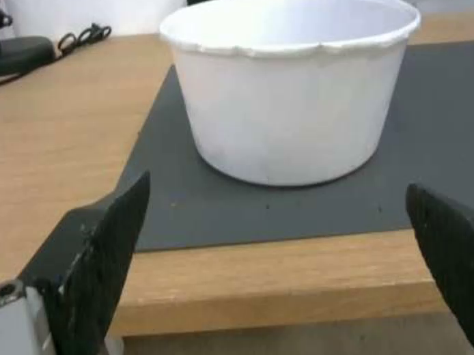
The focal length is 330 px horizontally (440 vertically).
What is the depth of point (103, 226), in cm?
9.3
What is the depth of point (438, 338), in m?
1.087
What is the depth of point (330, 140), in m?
0.261
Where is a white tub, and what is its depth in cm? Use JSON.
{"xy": [289, 72], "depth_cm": 22.6}
